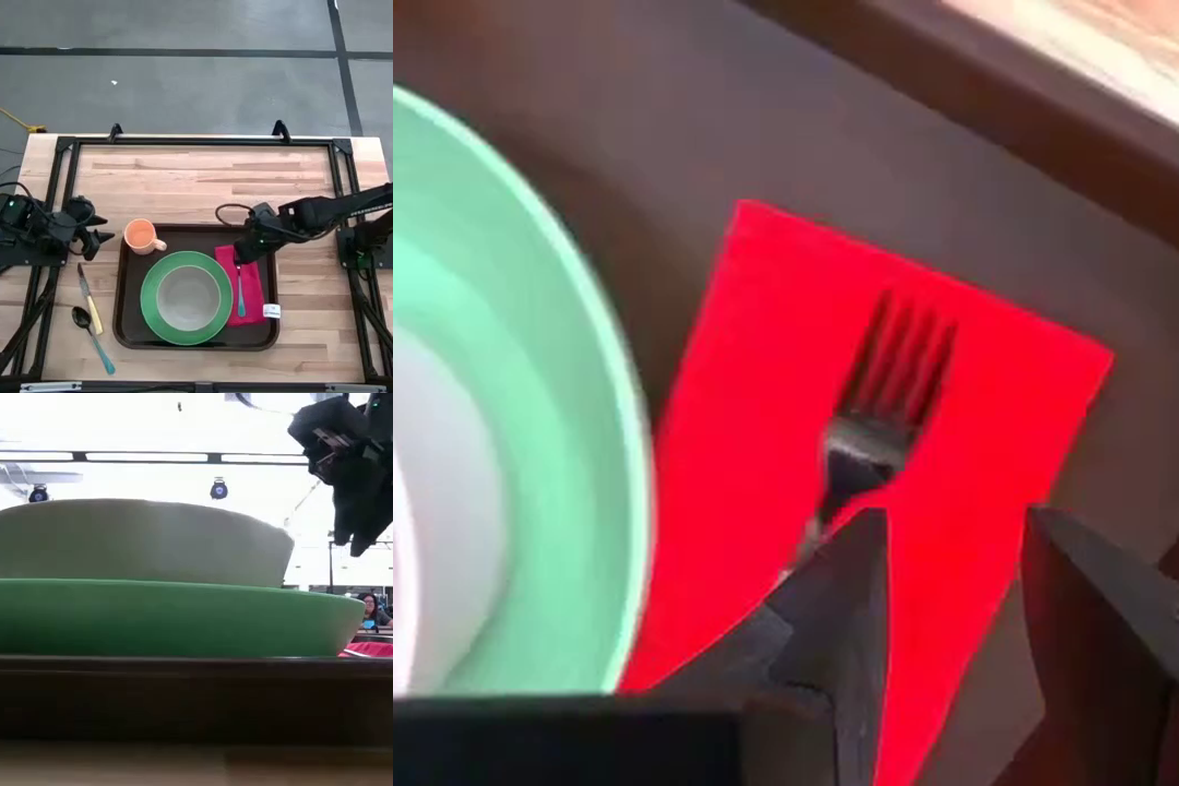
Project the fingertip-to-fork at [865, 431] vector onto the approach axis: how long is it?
Approximately 10.2 cm.
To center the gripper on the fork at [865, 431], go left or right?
Left.
